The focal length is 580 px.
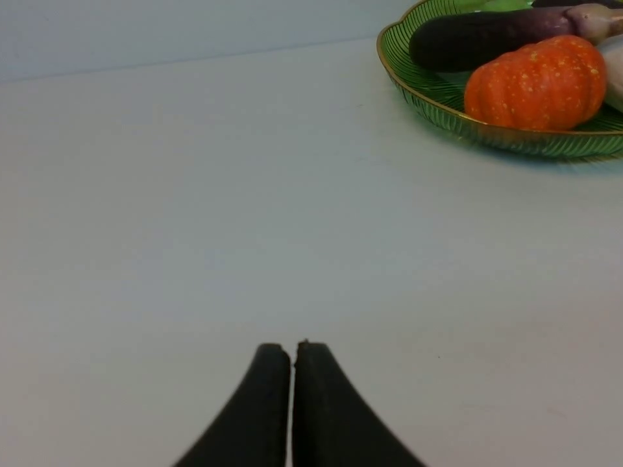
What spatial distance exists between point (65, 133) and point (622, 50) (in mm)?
399

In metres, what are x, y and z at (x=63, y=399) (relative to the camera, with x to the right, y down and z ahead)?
(-0.113, 0.075, 0.260)

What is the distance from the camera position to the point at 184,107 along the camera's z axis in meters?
0.473

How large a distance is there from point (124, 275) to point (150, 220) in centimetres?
4.9

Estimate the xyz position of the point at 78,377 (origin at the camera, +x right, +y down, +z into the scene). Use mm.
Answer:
(-109, 68, 270)

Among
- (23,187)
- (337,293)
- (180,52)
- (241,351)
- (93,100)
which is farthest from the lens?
(180,52)

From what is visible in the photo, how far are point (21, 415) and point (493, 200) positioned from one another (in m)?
0.277

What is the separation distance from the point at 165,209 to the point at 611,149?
0.272m

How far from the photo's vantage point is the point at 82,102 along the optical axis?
492mm

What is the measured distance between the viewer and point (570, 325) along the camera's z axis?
0.917 feet

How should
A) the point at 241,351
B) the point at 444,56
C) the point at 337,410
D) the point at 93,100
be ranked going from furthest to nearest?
the point at 93,100
the point at 444,56
the point at 241,351
the point at 337,410

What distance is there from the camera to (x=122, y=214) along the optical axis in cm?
36.6

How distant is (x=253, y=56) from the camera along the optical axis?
1.781 ft

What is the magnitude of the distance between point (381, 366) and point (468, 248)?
0.095 meters

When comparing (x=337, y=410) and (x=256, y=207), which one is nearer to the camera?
(x=337, y=410)

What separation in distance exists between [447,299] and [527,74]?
0.154 metres

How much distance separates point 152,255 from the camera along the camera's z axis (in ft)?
1.094

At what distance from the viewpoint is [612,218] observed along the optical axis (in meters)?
0.337

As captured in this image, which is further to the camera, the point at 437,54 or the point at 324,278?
the point at 437,54

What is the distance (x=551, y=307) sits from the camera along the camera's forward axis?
289 mm

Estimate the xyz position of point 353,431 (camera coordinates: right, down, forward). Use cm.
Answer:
(0.6, 2.8, 8.2)

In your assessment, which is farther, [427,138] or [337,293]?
[427,138]

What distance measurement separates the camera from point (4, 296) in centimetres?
31.4
